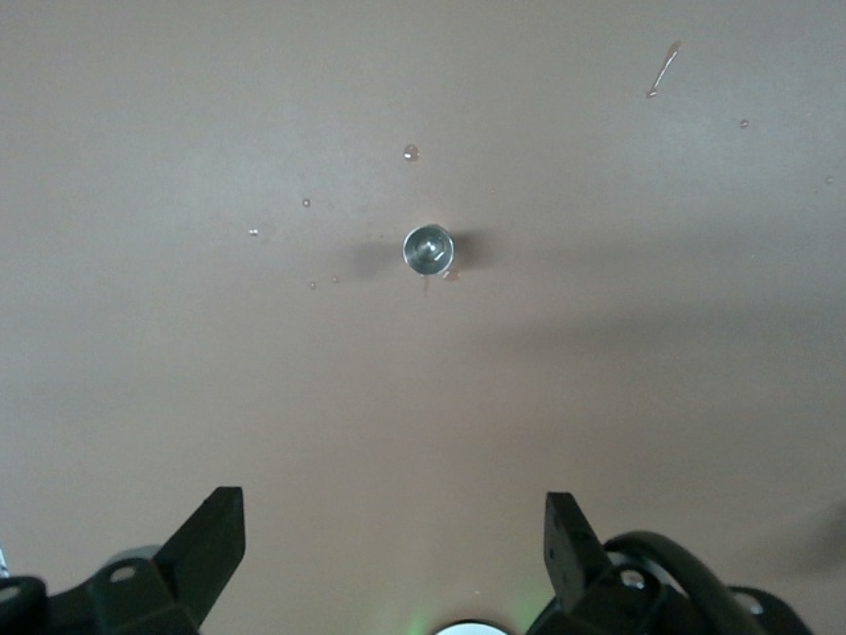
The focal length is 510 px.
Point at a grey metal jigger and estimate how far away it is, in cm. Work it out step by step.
Location: (427, 248)
Edge pixels: (403, 250), (454, 250)
Size in the image = 454 - 403 = 51 px
Real size ≈ 4.8 cm
Distance = focal length * real size / size in the image = 510 * 4.8 / 51 = 48.0 cm
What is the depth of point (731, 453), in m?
0.646
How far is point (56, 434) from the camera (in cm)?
67.7
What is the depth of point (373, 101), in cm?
57.0
